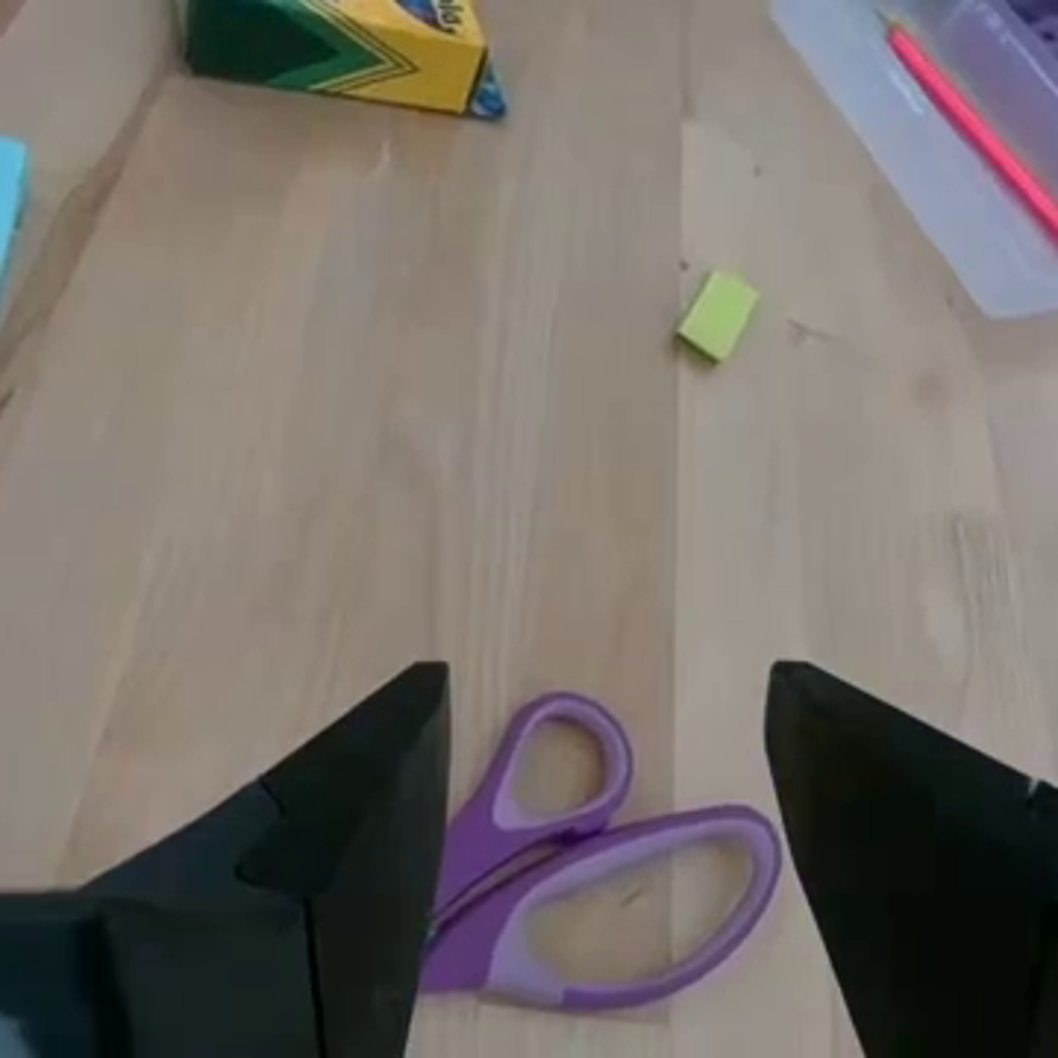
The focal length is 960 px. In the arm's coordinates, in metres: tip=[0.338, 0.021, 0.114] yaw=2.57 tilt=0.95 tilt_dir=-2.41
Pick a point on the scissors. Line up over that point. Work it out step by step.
Scissors: at (483, 959)
Going straight down, the gripper lands at: (368, 898)
Gap right in the picture ≈ 0.026 m
Gap up in the picture ≈ -0.012 m
Picture right, in the arm's axes = (cos(yaw), sin(yaw)) = (cos(2.57), sin(2.57)) = (-0.841, 0.541)
Picture up, in the arm's axes = (-sin(yaw), cos(yaw)) = (-0.541, -0.841)
Move = gap right × picture right + gap up × picture up = 0.026 × (-0.841, 0.541) + (-0.012) × (-0.541, -0.841) = (-0.015, 0.024) m
New position = tip + move = (0.338, 0.021) + (-0.015, 0.024) = (0.323, 0.045) m
Distance to move = √((-0.015)² + 0.024²) = 0.028 m
Lined up before the move (within 0.02 m)? 0.028 ≥ 0.02, so no
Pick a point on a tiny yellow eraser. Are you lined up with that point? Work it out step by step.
Tiny yellow eraser: at (718, 318)
Going straight down, the gripper lands at: (368, 898)
Gap right in the picture ≈ 0.110 m
Gap up in the picture ≈ 0.203 m
Picture right, in the arm's axes = (cos(yaw), sin(yaw)) = (cos(2.57), sin(2.57)) = (-0.841, 0.541)
Picture up, in the arm's axes = (-sin(yaw), cos(yaw)) = (-0.541, -0.841)
Move = gap right × picture right + gap up × picture up = 0.110 × (-0.841, 0.541) + 0.203 × (-0.541, -0.841) = (-0.202, -0.111) m
New position = tip + move = (0.338, 0.021) + (-0.202, -0.111) = (0.136, -0.090) m
Distance to move = √((-0.202)² + (-0.111)²) = 0.230 m
Lined up (within 0.02 m)? 0.230 ≥ 0.02, so no
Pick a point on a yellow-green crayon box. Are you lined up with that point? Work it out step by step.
Yellow-green crayon box: at (365, 48)
Going straight down, the gripper lands at: (368, 898)
Gap right in the picture ≈ -0.028 m
Gap up in the picture ≈ 0.262 m
Picture right, in the arm's axes = (cos(yaw), sin(yaw)) = (cos(2.57), sin(2.57)) = (-0.841, 0.541)
Picture up, in the arm's axes = (-sin(yaw), cos(yaw)) = (-0.541, -0.841)
Move = gap right × picture right + gap up × picture up = -0.028 × (-0.841, 0.541) + 0.262 × (-0.541, -0.841) = (-0.118, -0.235) m
New position = tip + move = (0.338, 0.021) + (-0.118, -0.235) = (0.220, -0.214) m
Distance to move = √((-0.118)² + (-0.235)²) = 0.263 m
Lined up (within 0.02 m)? 0.263 ≥ 0.02, so no
